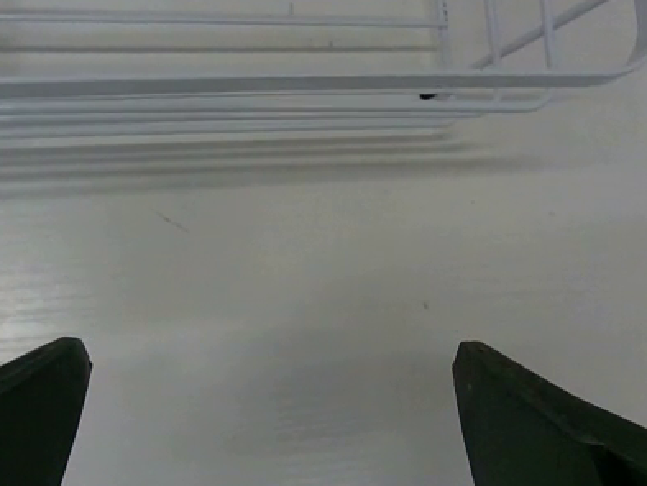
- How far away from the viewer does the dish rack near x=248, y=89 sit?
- About 17 cm
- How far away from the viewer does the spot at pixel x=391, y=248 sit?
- About 28 cm
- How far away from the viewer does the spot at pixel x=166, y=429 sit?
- About 25 cm
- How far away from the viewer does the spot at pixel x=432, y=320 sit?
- About 28 cm
